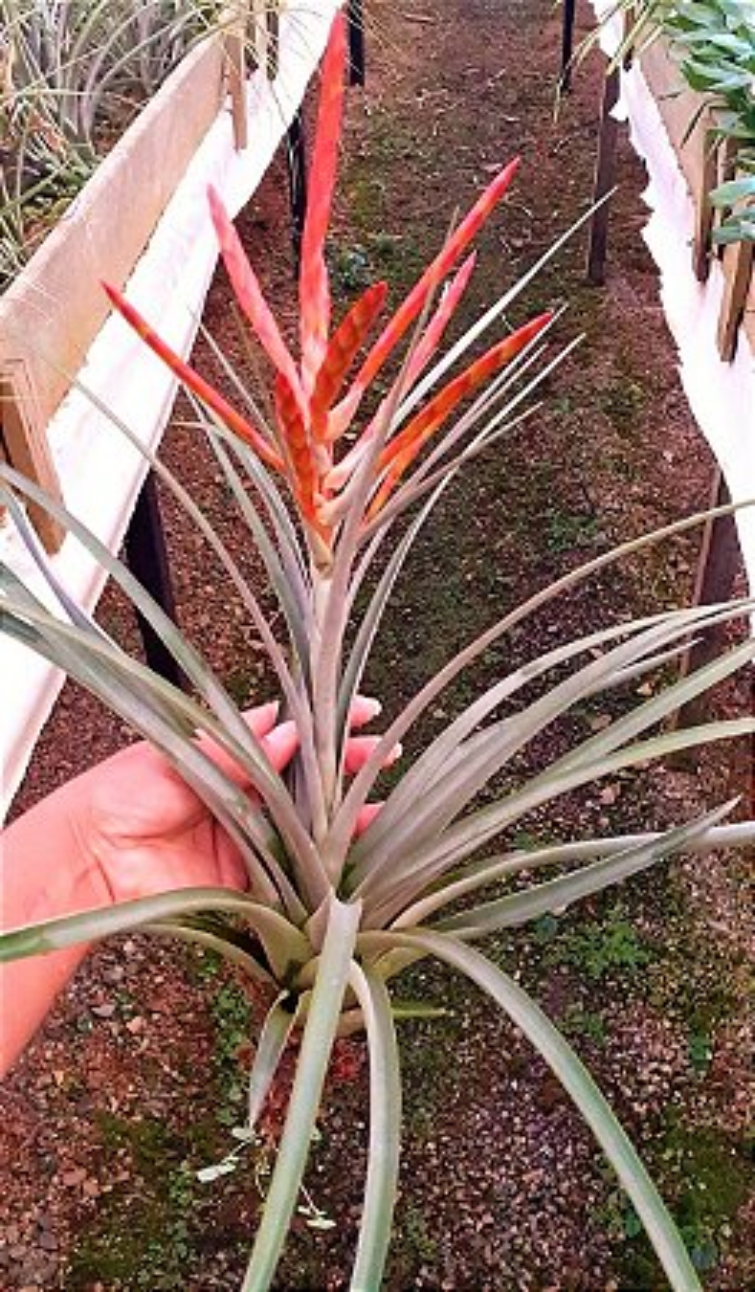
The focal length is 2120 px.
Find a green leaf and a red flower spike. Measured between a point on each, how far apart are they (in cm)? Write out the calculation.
Green leaf: at (578, 882), depth ~ 111.2 cm
Red flower spike: at (320, 208), depth ~ 107.2 cm
Difference in the image plane ~ 37.1 cm
Depth difference = 111.2 - 107.2 = 4.0 cm
Total distance = sqrt(difference in the image plane**2 + depth difference**2) = sqrt(37.1**2 + 4.0**2) = 37.3 cm
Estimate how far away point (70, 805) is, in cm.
116.4
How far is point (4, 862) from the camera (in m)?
1.16
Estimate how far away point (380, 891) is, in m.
1.20
